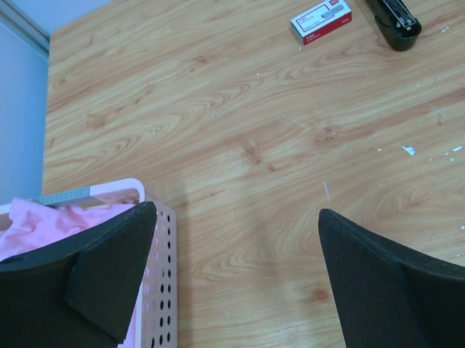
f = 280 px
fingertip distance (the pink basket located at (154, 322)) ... 170 mm.
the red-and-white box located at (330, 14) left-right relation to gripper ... Right.
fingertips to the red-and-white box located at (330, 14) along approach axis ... 313 mm.
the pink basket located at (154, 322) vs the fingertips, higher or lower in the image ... Lower.
